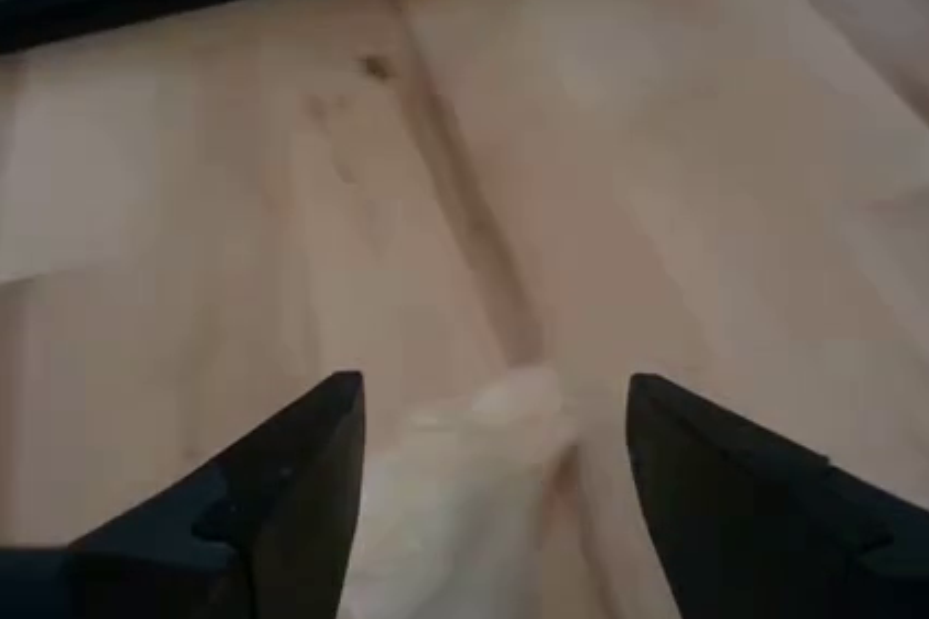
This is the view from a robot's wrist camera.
Fingertips to the whitish garlic bulb at pixel (449, 510), what's the distance?
(1) 0.023 m (2) 0.035 m (3) 0.054 m
(3) 0.054 m
